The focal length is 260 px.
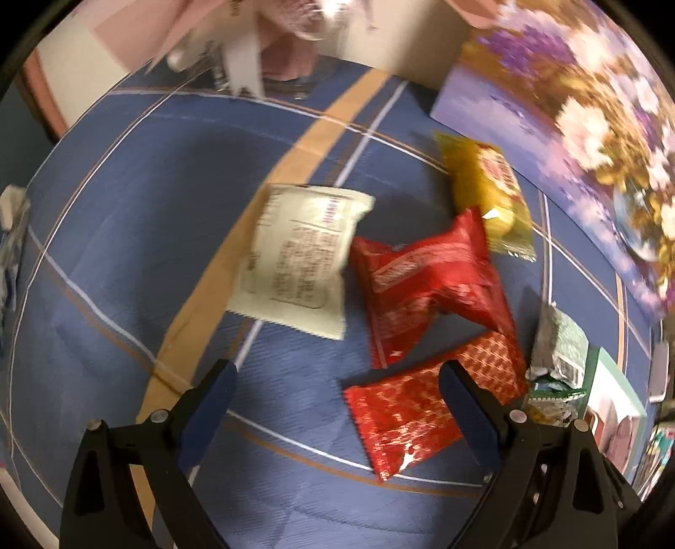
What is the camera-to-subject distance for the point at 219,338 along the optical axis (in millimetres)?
131

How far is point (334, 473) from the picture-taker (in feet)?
0.384

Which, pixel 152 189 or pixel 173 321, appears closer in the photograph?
pixel 173 321

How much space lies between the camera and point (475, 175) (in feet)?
0.473

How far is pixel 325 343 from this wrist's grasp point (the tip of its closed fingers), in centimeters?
1.1

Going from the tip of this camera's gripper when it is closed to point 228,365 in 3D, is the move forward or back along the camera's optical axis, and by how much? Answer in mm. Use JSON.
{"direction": "back", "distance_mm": 33}

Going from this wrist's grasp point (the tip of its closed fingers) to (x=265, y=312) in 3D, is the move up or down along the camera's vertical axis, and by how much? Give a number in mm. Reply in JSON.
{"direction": "up", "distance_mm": 23}

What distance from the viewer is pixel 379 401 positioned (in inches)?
5.02

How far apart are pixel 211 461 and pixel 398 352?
0.401 feet

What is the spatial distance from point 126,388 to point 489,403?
7.38 inches

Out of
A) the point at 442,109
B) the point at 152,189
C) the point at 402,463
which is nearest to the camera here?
the point at 402,463

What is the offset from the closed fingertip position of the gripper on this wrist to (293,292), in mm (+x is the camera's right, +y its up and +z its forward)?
(-22, 33, 2)

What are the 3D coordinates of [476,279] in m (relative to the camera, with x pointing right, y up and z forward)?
(0.066, 0.005, 0.109)

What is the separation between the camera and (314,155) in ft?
0.577

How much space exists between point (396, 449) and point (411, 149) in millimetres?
223

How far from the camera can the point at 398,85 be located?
0.761 ft

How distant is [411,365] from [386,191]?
0.389ft

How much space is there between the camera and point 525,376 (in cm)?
13.6

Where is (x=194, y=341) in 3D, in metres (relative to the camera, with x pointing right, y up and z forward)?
(-0.080, -0.029, 0.128)

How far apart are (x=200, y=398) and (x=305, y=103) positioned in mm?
247

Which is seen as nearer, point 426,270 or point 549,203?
point 426,270

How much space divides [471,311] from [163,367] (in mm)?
167

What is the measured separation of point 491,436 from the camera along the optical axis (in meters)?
0.061

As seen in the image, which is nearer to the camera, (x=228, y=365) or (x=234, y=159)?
(x=228, y=365)

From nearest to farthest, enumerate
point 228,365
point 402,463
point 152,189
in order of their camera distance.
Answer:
point 228,365
point 402,463
point 152,189

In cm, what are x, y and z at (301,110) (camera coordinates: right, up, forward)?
(-3.2, 16.4, 19.3)

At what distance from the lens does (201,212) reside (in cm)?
15.1
